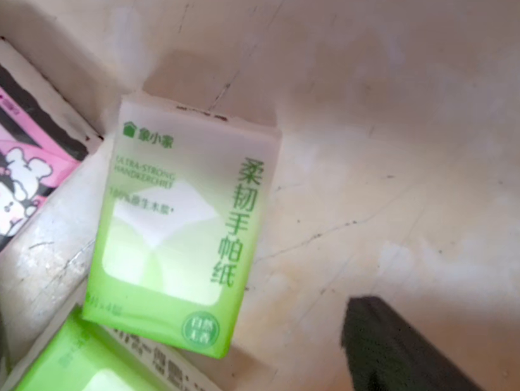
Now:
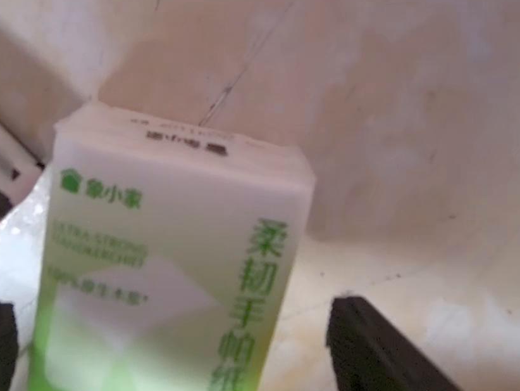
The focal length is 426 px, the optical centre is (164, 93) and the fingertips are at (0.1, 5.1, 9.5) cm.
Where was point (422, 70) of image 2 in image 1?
[359, 71]
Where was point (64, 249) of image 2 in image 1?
[122, 175]
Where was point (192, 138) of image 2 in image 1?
[205, 112]
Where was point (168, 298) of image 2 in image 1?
[186, 211]
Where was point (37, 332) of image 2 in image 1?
[98, 237]
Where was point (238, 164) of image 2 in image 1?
[234, 125]
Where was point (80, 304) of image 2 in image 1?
[130, 213]
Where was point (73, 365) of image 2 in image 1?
[122, 257]
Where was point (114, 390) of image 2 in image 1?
[148, 278]
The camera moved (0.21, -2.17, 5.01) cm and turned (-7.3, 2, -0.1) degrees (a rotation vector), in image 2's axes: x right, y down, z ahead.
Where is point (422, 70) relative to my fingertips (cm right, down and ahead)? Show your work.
Same point in image 1: (359, 71)
Lens distortion: small
Without the rotation = (359, 71) rotated by (7.3, -2, 0.1) degrees = (344, 17)
Shift in x = 344 − 422 = -78 px
Pixels from centre = 344 − 164 = 180 px
Depth = (focal length × move right − pixels from centre × move ahead) ÷ shift = (426 × 0.21 − 180 × 5.01) ÷ (-78) = (89.46 − 901.8) ÷ (-78) = -812.34 ÷ (-78) = 10.4 cm
Right of the camera = (x − centre x) × depth ÷ focal length = (422 − 164) × 10.4 ÷ 426 = 6.3 cm
Down from the camera = (y − centre y) × depth ÷ focal length = (70 − 93) × 10.4 ÷ 426 = -0.6 cm
Offset = (right, down, depth) − fingertips = (6.3, -0.6, 10.4) − (0.1, 5.1, 9.5) = (6.2, -5.7, 0.9) cm
If I closed now, would that point be between the fingertips? no
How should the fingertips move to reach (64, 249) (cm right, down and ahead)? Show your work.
Same point in image 1: (122, 175)
Lens distortion: small
Without the rotation = (122, 175) rotated by (7.3, -2, 0.1) degrees = (108, 120)
Shift in y = 120 − 249 = -129 px
Pixels from centre = 120 − 93 = 27 px
Depth = (focal length × move down − pixels from centre × move ahead) ÷ shift = (426 × (-2.17) − 27 × 5.01) ÷ (-129) = (-924.42 − 135.27) ÷ (-129) = -1059.69 ÷ (-129) = 8.2 cm
Right of the camera ≈ -1.9 cm
Down from the camera ≈ 2.8 cm
Offset = (right, down, depth) − fingertips = (-1.9, 2.8, 8.2) − (0.1, 5.1, 9.5) = (-2.0, -2.3, -1.3) cm
If I closed now, would that point be between the fingertips? no
